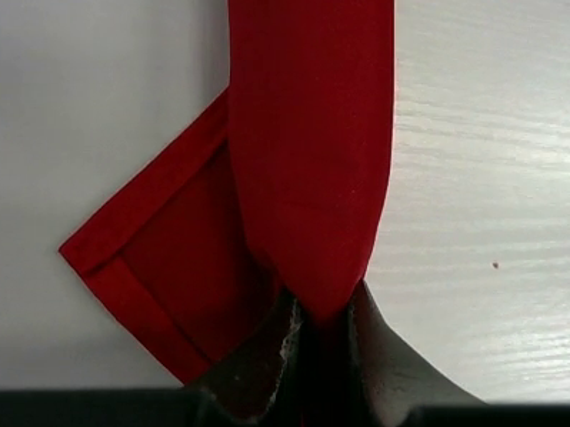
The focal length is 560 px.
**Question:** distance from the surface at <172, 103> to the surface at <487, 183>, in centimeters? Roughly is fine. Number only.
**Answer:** 10

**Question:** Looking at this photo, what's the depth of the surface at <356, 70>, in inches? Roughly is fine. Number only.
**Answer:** 5

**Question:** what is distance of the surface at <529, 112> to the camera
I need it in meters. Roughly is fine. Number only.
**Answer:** 0.18

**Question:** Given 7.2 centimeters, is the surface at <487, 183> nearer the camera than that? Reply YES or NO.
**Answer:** NO

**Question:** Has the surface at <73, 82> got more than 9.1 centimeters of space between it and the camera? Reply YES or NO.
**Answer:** YES

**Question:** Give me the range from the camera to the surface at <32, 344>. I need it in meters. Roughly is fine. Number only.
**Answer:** 0.14

